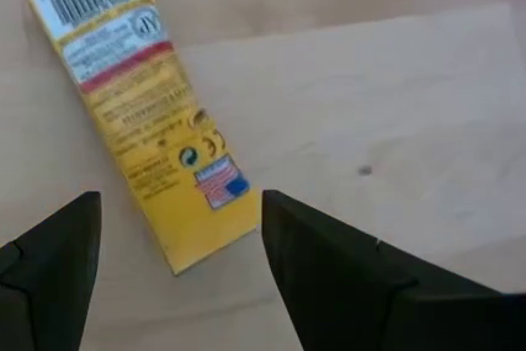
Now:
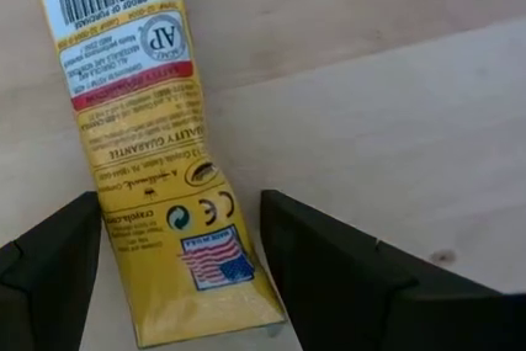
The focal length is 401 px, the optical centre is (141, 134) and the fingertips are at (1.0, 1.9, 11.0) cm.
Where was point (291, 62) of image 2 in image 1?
[252, 27]
